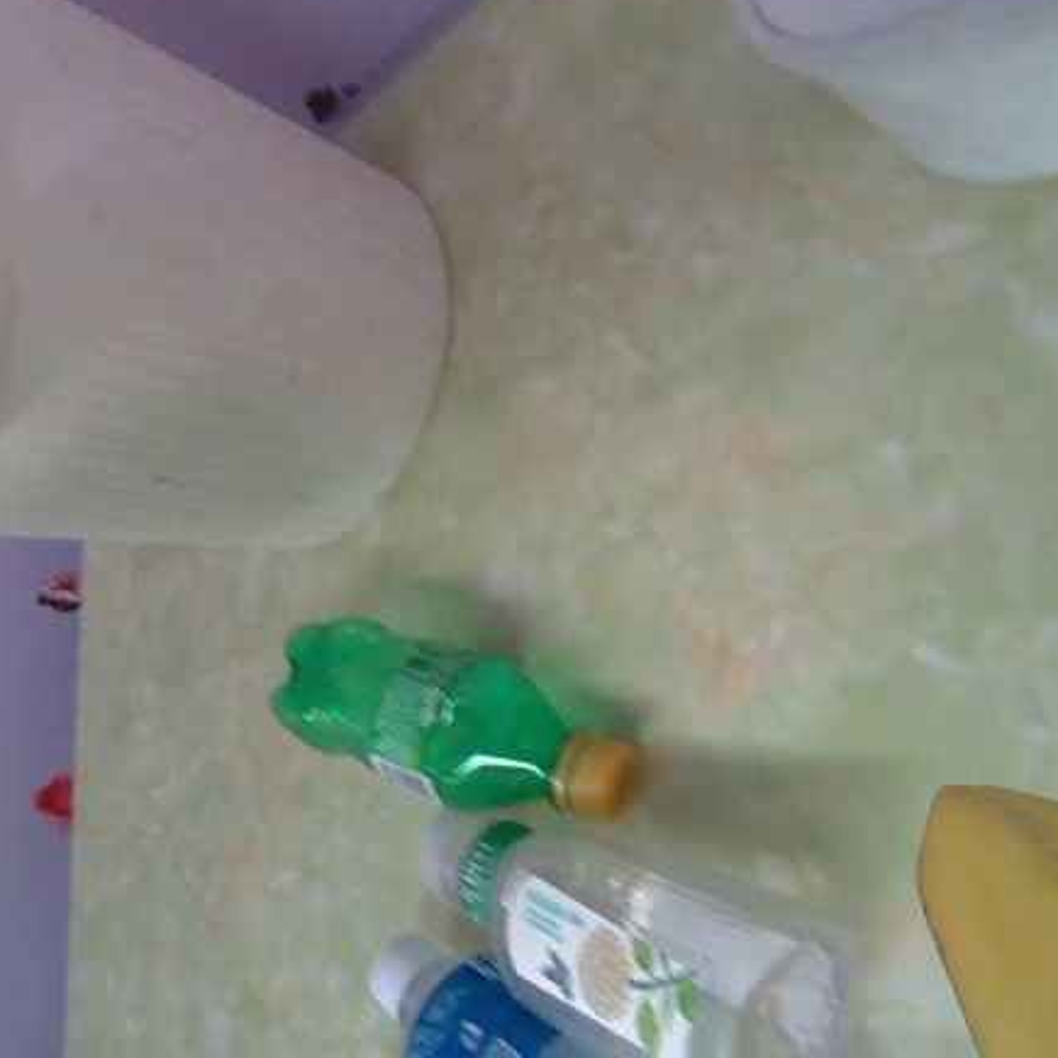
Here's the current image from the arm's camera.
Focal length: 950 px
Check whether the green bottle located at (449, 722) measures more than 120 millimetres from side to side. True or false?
False.

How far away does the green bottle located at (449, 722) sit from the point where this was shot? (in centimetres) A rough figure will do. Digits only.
36

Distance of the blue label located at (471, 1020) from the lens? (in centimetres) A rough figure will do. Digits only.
32

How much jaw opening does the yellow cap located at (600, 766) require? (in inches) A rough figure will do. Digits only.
1

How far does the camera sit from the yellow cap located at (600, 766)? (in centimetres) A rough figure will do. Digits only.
33

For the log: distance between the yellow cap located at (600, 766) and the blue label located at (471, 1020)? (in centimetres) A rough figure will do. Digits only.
10

